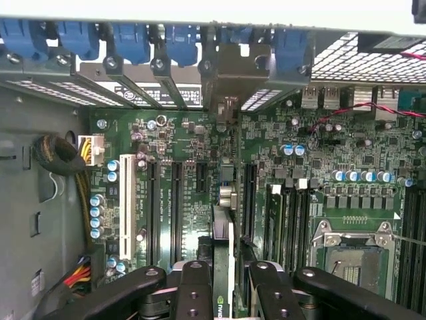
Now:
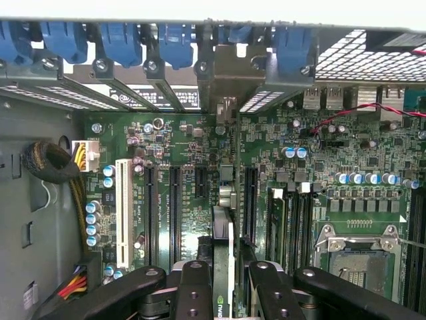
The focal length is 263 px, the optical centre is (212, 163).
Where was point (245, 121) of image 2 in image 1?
[246, 119]
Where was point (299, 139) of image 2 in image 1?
[297, 137]
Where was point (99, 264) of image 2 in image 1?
[102, 256]
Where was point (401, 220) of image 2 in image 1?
[395, 217]
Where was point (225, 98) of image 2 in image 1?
[226, 98]
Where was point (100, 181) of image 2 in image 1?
[104, 175]
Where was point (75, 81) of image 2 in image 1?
[86, 77]
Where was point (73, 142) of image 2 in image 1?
[79, 137]
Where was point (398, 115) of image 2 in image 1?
[392, 115]
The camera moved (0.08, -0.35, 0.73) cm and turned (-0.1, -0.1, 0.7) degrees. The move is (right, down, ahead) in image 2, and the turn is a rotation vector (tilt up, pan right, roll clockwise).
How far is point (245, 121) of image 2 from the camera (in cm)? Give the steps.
Match in image 1: (246, 119)
Lens distortion: small
Corrected for the turn = (246, 119) rotated by (0.1, 0.1, -0.7) degrees = (246, 118)
Disparity in y = 118 - 121 = -3 px, too small to triangulate
Depth by eye ~ 21.5 cm
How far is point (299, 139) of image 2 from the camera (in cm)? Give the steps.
Match in image 1: (297, 137)
Lens distortion: small
Corrected for the turn = (297, 137) rotated by (0.1, 0.1, -0.7) degrees = (297, 135)
Disparity in y = 135 - 139 = -4 px, too small to triangulate
Depth by eye ~ 21.6 cm
